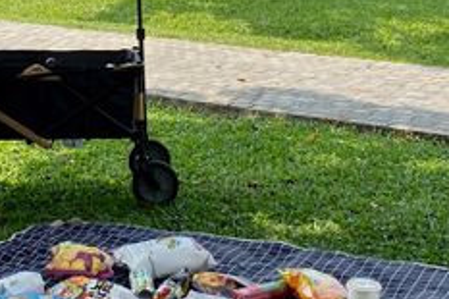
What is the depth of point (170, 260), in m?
4.539
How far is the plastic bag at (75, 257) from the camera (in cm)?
454.7
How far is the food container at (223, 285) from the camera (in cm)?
434.0
